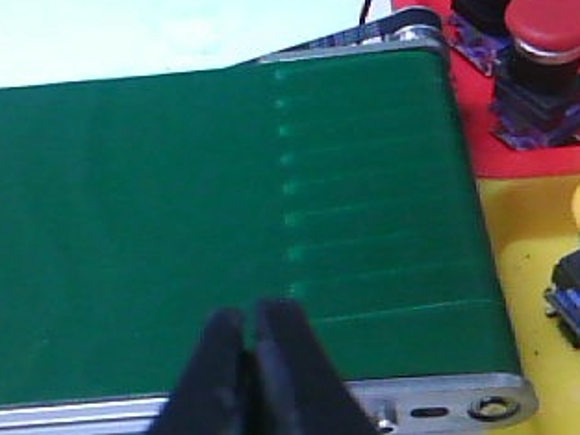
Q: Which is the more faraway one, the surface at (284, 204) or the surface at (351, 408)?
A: the surface at (284, 204)
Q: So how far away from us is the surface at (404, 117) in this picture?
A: 35.1 cm
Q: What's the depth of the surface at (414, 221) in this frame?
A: 32.1 cm
